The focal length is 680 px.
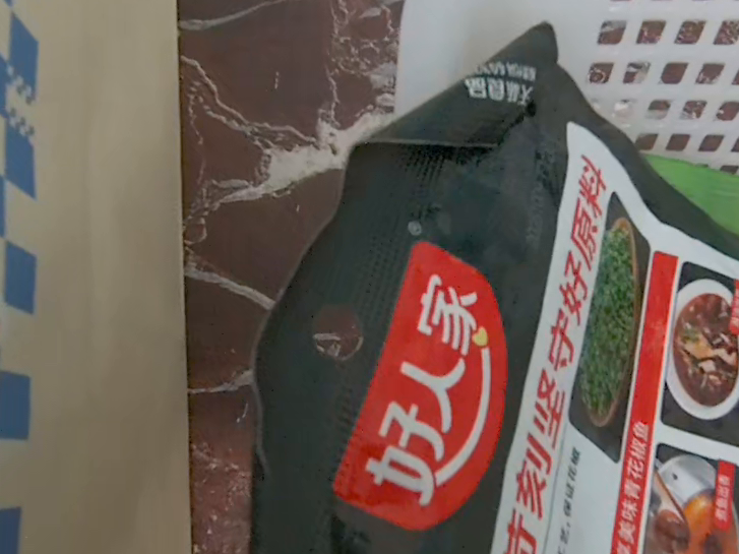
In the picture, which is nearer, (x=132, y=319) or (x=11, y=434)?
(x=11, y=434)

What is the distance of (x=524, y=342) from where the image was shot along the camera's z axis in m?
0.135

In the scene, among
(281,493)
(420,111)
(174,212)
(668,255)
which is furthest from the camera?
(174,212)

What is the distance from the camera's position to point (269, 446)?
0.101 metres

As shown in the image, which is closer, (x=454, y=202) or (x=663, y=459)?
(x=454, y=202)

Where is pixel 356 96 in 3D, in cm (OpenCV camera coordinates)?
(-0.4, -6.5, 26.6)

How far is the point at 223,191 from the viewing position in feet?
0.854

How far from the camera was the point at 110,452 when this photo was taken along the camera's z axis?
0.178 metres

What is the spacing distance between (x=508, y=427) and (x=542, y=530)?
2.3 cm

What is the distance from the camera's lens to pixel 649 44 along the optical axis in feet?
0.597

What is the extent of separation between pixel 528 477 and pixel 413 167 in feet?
0.199

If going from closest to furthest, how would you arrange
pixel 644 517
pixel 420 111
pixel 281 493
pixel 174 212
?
pixel 281 493 → pixel 420 111 → pixel 644 517 → pixel 174 212

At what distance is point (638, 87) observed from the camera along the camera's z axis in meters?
0.195

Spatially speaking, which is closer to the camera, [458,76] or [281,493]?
[281,493]

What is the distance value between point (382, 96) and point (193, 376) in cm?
12.1

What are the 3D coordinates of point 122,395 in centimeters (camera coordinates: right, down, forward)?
(-6.5, 3.0, 18.8)

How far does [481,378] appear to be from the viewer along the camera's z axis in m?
0.125

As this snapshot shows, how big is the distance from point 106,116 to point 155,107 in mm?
46

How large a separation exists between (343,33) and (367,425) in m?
0.197

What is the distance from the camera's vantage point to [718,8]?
169 mm

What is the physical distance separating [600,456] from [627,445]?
0.037 feet

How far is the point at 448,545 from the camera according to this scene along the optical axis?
0.113m

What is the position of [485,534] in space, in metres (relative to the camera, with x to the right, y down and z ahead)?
(0.021, 0.042, 0.118)
